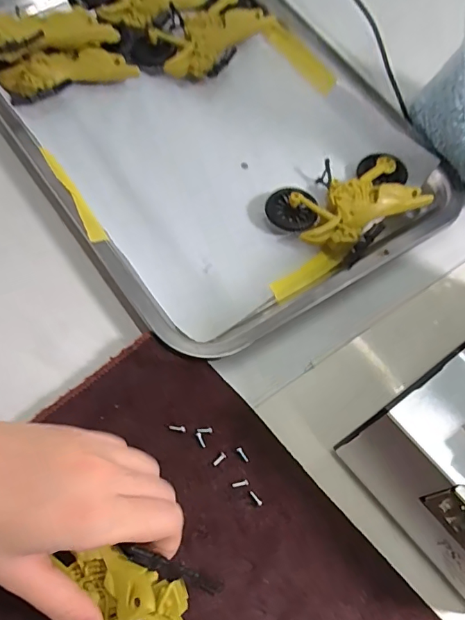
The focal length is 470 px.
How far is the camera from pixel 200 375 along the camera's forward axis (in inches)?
11.79

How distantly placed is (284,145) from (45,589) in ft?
1.199

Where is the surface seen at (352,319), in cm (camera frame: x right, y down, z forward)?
(8.3, 1.5, 34.5)

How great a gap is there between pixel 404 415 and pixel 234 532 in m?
0.116

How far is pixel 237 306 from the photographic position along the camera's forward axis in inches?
13.28

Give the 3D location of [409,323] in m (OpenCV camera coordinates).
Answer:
(0.124, 0.019, 0.353)

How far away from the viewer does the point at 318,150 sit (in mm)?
419

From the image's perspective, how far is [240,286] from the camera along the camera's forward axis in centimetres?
34.7

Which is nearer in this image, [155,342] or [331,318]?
[155,342]

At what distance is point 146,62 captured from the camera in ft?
1.443

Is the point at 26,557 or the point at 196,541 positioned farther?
the point at 196,541

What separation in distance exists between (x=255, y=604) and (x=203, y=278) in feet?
0.722

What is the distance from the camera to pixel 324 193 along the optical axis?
1.319 feet

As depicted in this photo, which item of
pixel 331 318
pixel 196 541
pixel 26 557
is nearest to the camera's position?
pixel 26 557

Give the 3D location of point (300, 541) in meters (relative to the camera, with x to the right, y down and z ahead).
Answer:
(0.040, 0.138, 0.252)

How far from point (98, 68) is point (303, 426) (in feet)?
1.046

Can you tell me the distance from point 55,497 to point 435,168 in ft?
1.187

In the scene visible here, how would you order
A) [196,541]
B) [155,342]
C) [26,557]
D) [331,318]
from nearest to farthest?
[26,557], [196,541], [155,342], [331,318]

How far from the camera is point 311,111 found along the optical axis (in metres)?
0.439

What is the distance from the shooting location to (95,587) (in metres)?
0.204

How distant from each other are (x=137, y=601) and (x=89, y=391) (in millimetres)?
132

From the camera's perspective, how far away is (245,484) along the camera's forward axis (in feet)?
0.874
